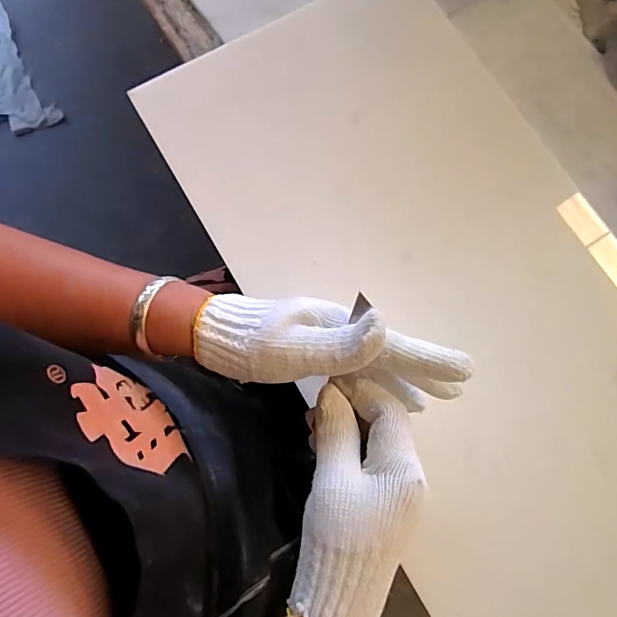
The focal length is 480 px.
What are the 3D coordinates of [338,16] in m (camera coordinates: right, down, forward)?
(0.032, -0.288, 0.483)

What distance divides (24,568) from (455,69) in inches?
19.42

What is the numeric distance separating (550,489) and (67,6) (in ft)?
6.381

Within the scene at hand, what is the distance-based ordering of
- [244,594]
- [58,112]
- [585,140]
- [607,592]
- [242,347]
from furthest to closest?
[58,112] → [585,140] → [244,594] → [607,592] → [242,347]

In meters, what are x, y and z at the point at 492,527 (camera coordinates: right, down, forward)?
(0.146, 0.173, 0.359)

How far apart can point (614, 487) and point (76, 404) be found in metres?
0.377

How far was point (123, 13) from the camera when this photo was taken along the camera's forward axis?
1.602 metres

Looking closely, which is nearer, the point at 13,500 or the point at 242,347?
the point at 13,500

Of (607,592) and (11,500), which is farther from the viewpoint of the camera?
(607,592)

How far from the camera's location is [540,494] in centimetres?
36.2

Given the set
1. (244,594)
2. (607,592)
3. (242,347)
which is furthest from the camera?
(244,594)

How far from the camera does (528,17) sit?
0.483 m

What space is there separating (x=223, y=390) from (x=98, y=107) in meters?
1.320

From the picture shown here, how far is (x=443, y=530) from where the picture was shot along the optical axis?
36.5 centimetres

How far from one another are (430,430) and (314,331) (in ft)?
0.633

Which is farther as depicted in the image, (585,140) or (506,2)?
(506,2)

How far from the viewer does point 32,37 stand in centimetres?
160.1

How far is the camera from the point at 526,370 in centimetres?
41.1

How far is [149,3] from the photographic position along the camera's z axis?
538 mm

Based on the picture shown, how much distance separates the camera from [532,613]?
337mm

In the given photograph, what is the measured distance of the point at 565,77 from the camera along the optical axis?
1.512ft

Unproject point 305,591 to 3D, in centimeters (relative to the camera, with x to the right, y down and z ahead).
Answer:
(-0.1, 15.6, 25.7)

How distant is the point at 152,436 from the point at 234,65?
1.211ft
